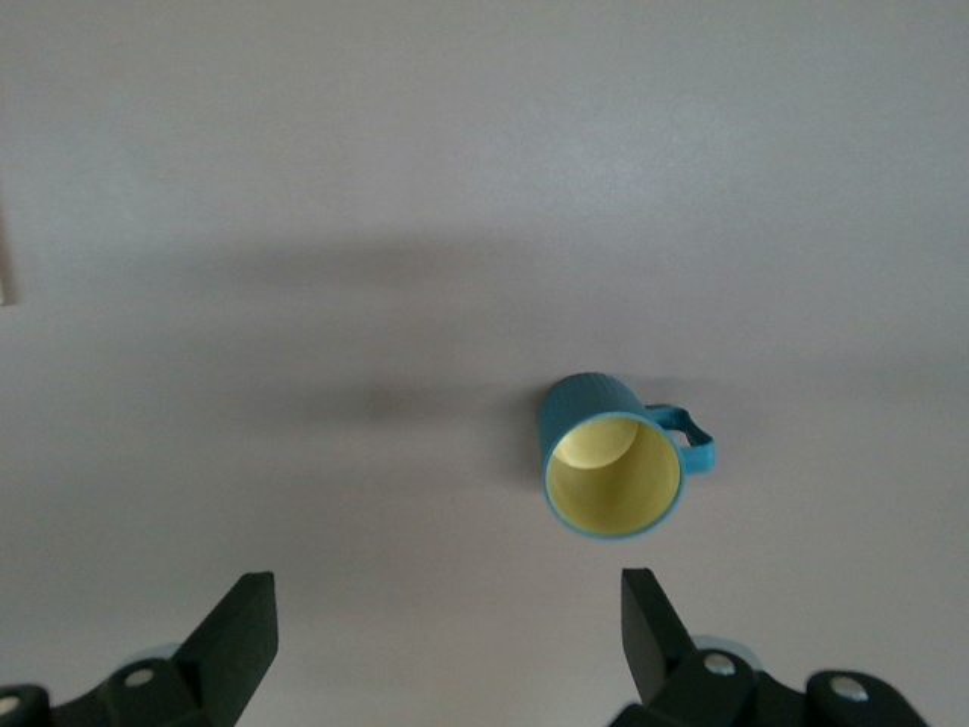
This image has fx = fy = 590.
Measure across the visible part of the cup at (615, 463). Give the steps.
Real span ≈ 9.6 cm
Edges: (539, 429), (681, 493)
Span in the image = sqrt((681 - 539)^2 + (493 - 429)^2) = 156 px
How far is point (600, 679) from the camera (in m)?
0.49
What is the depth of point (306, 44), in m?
0.37
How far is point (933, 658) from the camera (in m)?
0.48
